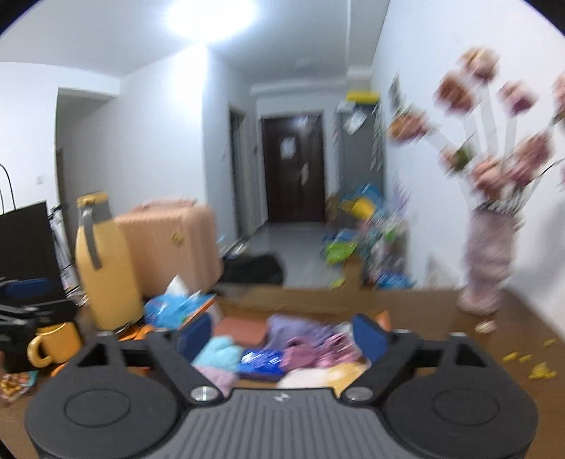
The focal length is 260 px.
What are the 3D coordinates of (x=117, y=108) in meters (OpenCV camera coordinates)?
(-2.186, -1.924, 2.536)

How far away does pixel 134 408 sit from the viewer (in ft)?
0.146

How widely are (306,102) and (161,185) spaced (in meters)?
2.959

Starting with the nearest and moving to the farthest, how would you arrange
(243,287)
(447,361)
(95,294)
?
(447,361) < (95,294) < (243,287)

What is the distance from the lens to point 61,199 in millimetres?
3091

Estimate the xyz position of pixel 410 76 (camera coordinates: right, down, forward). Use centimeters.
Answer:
(86.5, -121.7, 132.7)

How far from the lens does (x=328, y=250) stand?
2830mm

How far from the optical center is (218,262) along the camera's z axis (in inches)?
27.04

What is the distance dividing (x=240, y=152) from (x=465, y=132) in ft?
11.246

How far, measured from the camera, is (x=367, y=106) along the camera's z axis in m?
2.521

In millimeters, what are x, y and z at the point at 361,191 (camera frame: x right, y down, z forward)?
(822, -681, 2652)

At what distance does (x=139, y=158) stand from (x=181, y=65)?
1.224 metres

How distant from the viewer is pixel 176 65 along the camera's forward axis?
228.0 cm

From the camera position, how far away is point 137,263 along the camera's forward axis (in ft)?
1.956

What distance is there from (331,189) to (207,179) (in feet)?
8.152

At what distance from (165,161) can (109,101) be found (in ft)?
4.765

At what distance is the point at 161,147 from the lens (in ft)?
8.535

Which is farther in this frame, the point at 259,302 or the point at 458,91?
the point at 259,302

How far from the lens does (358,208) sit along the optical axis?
256.3 centimetres

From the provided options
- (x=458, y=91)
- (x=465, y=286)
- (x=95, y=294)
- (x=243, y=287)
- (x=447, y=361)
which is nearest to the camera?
(x=447, y=361)

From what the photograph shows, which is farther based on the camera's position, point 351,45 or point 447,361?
point 351,45

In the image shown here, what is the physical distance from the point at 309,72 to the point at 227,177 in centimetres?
215.1

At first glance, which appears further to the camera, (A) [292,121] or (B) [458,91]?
(A) [292,121]
